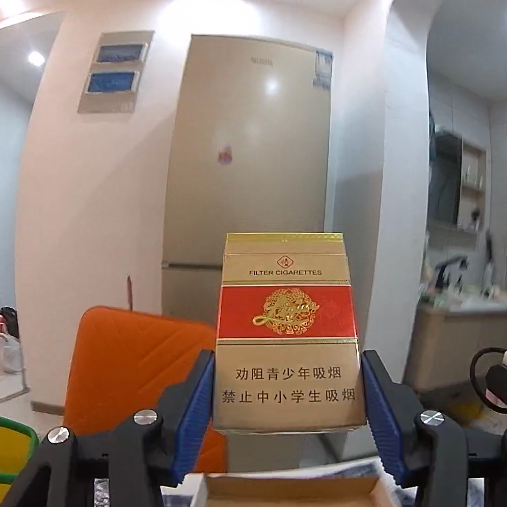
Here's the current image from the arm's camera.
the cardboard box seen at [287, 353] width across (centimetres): 5.4
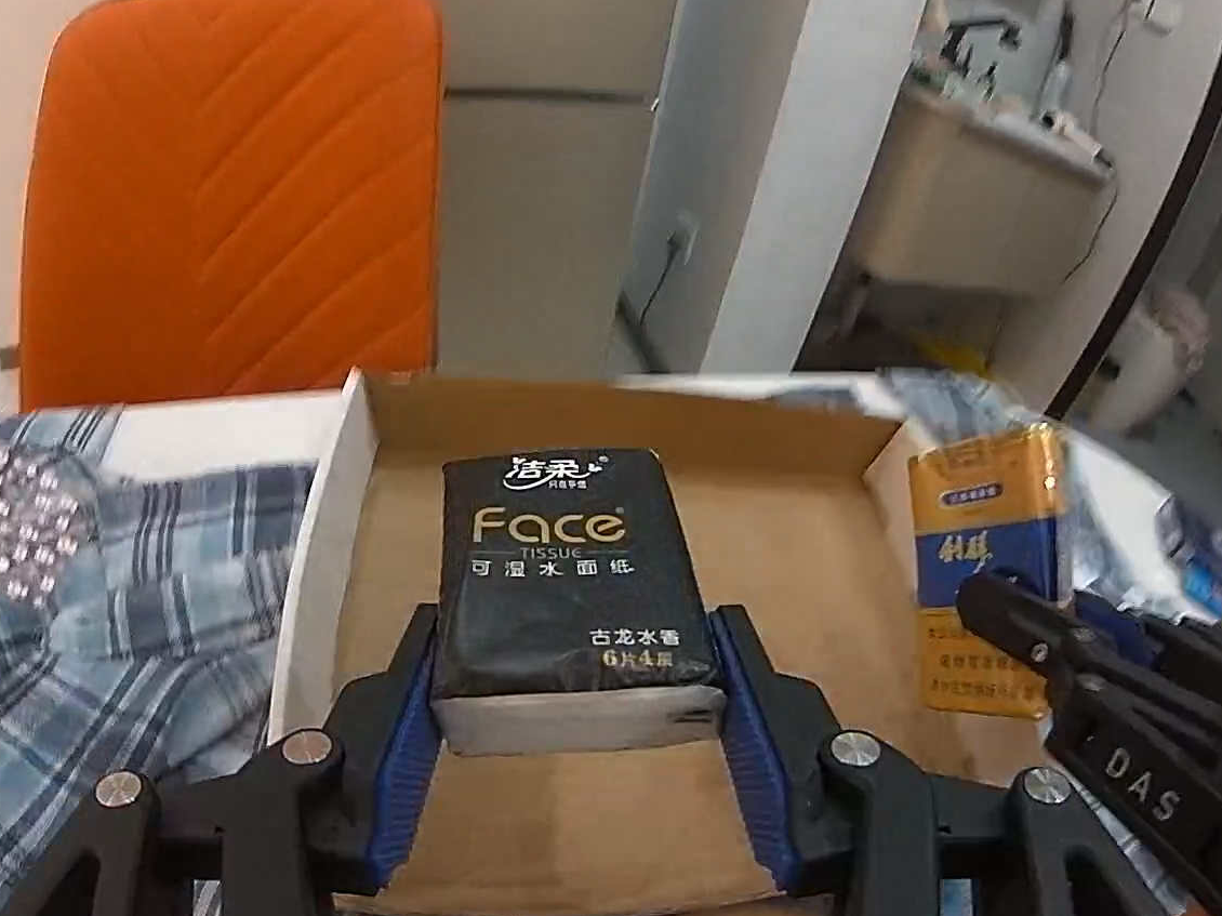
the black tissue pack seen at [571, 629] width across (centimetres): 4.4
